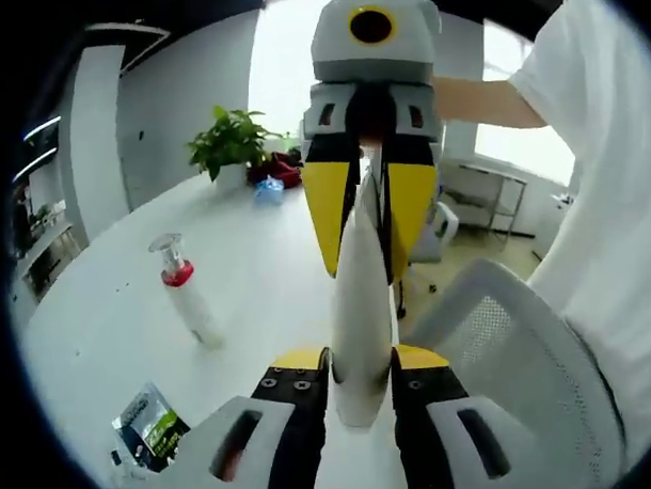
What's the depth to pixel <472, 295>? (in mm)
206 millimeters
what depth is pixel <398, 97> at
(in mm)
109 millimeters
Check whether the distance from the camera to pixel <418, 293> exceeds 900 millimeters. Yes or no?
Yes
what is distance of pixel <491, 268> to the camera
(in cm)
19.0 centimeters
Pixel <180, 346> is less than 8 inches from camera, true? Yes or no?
No
